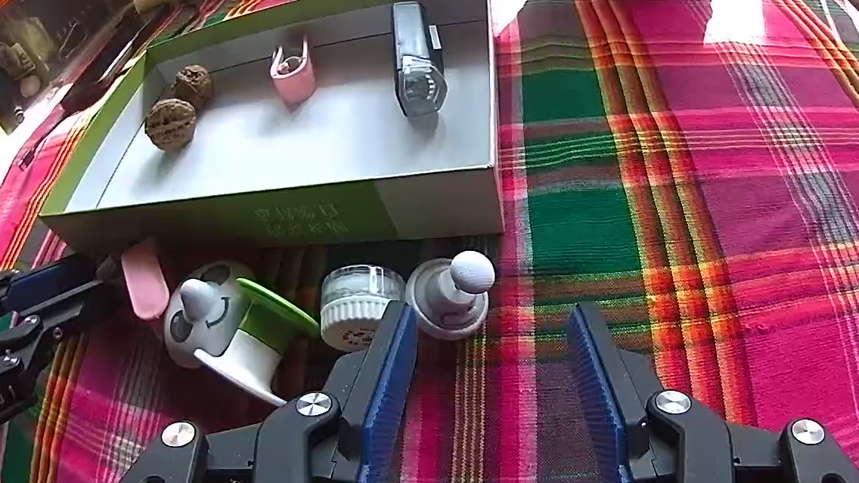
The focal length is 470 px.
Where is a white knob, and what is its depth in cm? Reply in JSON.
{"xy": [454, 296], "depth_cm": 13.4}
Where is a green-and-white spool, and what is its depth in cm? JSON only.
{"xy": [265, 334], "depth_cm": 12.6}
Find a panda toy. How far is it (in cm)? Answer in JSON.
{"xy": [204, 319], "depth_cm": 13.2}
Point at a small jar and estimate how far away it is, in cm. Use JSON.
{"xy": [359, 304], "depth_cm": 12.6}
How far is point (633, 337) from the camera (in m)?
0.135
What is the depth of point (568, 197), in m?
0.171
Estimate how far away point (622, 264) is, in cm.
15.1
